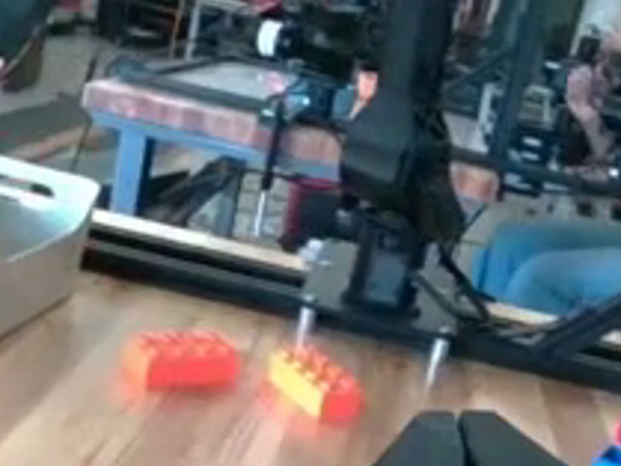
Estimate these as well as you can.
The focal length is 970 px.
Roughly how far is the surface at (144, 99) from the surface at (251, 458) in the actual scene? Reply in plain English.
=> I'd say 137.6 cm.
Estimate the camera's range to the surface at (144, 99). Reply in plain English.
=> The camera is 183.2 cm from the surface at (144, 99).
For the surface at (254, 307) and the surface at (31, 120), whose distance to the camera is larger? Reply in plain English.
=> It's the surface at (31, 120).
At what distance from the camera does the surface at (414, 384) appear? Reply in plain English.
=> It's about 68.5 cm away.
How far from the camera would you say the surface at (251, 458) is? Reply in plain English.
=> Looks like 53.5 cm.
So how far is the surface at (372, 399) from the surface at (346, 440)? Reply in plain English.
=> ~7.2 cm
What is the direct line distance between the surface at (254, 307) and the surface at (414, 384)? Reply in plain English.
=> Roughly 15.9 cm.
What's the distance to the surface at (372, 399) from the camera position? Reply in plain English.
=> Depth: 64.6 cm.
